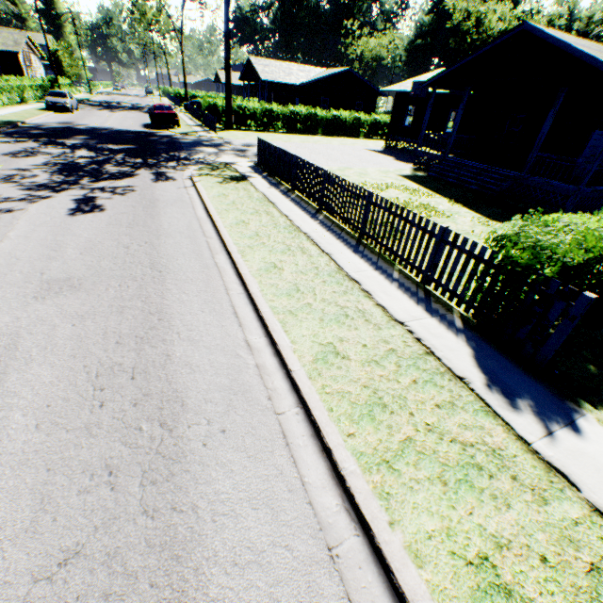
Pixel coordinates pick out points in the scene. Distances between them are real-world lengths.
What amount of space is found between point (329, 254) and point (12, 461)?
595 cm

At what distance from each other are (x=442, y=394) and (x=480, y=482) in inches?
41.8

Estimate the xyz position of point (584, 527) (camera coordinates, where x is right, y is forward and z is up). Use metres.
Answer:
(2.52, 2.68, -2.01)

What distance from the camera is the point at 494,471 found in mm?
3029

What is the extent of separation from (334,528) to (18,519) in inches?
101

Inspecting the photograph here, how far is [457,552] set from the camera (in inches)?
95.9

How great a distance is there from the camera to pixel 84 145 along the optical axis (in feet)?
51.2

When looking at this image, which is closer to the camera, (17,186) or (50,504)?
(50,504)

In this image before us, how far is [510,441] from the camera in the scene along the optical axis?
10.9ft

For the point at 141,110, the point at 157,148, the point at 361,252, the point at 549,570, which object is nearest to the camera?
the point at 549,570

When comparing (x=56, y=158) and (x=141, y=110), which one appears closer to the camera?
(x=56, y=158)

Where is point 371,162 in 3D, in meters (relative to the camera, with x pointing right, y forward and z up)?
(4.71, 20.22, 9.32)

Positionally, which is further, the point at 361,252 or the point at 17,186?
the point at 17,186

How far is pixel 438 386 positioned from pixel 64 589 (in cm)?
399

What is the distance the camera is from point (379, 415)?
11.3ft

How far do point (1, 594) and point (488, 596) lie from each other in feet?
11.3

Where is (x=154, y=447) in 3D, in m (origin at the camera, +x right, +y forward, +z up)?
(-1.48, 3.02, -1.46)

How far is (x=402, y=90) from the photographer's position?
25.1 m

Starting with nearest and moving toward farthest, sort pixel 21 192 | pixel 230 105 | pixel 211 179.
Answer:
pixel 21 192 < pixel 211 179 < pixel 230 105

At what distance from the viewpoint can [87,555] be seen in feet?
7.50

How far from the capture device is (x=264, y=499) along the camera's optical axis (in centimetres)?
272

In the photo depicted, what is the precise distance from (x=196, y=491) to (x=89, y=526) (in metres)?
0.82

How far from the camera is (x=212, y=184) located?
36.9 feet
